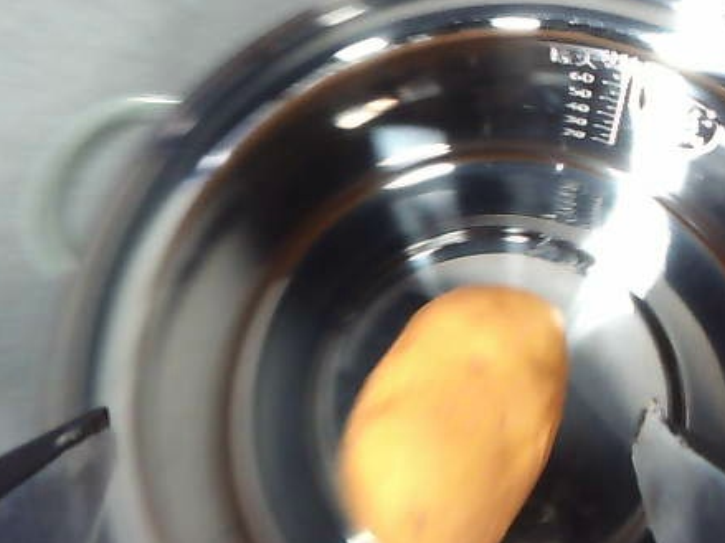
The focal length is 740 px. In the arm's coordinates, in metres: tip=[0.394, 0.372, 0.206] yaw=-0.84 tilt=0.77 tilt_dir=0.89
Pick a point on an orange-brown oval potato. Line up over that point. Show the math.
Orange-brown oval potato: at (456, 423)
Where the gripper would land: (416, 486)
Offset right in the picture ≈ 0.011 m
Offset up in the picture ≈ 0.017 m
Picture right, in the arm's axes = (cos(yaw), sin(yaw)) = (cos(-0.84), sin(-0.84)) = (0.667, -0.745)
Picture up, in the arm's axes = (-sin(yaw), cos(yaw)) = (0.745, 0.667)
Move = offset right * picture right + offset up * picture up = 0.011 * (0.667, -0.745) + 0.017 * (0.745, 0.667) = (0.020, 0.003) m
New position = tip + move = (0.394, 0.372) + (0.020, 0.003) = (0.414, 0.375) m
Distance to move = sqrt(0.020^2 + 0.003^2) = 0.02022 m
Lined up before the move (within 0.02 m)? 0.02022 >= 0.02, so no
